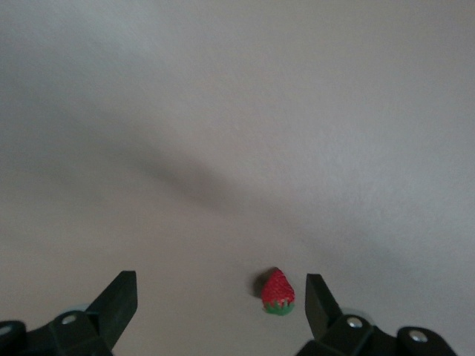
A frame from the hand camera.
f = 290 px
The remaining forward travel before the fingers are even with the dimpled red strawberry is 9.1 cm.
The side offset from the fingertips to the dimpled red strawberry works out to 4.5 cm to the right.
